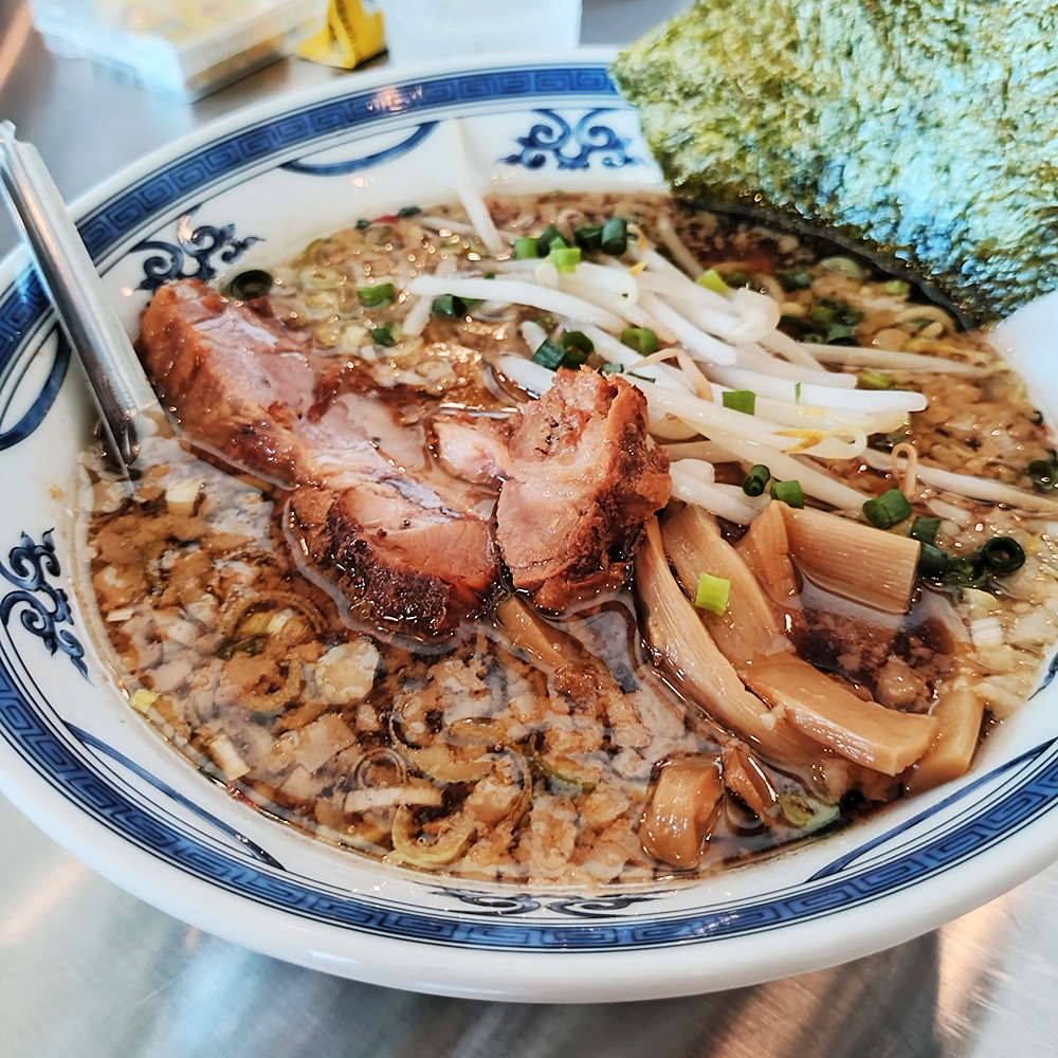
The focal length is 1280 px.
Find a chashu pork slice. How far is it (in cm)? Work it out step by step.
Pixel: (317, 458)
Endpoints: (156, 296), (473, 610)
Span in pixels = sqrt((473 - 156)**2 + (610 - 296)**2) = 446 px
True span ~ 8.5 cm
Distance from the camera = focal length * true span / span in pixels = 1280 * 8.5 / 446 = 24.4 cm
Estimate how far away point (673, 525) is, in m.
0.232
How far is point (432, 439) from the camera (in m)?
0.251
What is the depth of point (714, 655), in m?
0.212
